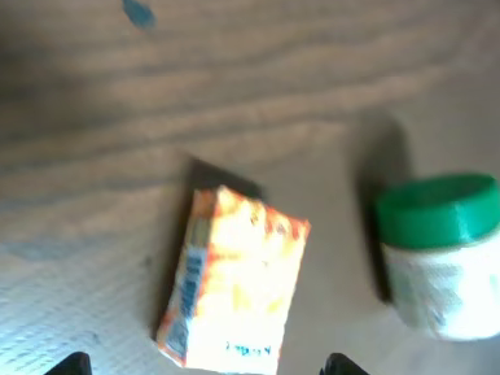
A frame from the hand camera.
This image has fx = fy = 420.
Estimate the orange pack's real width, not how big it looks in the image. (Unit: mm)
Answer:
53 mm.
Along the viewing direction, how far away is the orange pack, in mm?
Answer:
175 mm.
